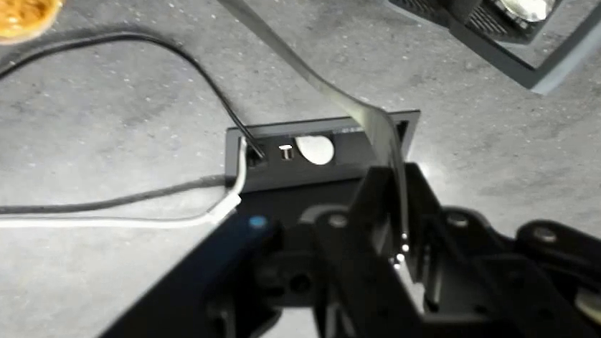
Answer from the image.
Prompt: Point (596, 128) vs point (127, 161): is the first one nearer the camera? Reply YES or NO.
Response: NO

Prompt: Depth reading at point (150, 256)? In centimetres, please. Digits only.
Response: 65.3

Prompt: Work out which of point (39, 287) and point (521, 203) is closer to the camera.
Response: point (39, 287)

